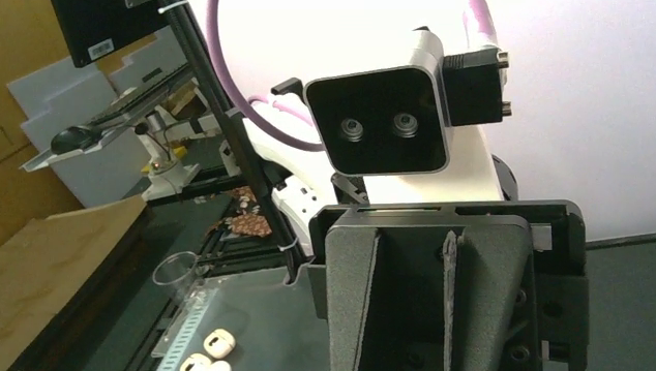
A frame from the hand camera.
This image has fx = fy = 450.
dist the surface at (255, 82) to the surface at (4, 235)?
3.291 metres
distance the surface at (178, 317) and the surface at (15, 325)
1.843 metres
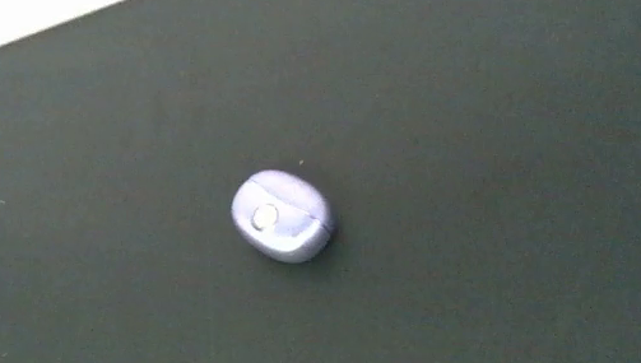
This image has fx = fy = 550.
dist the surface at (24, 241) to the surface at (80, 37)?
0.206 metres
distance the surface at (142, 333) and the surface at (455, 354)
0.181 metres
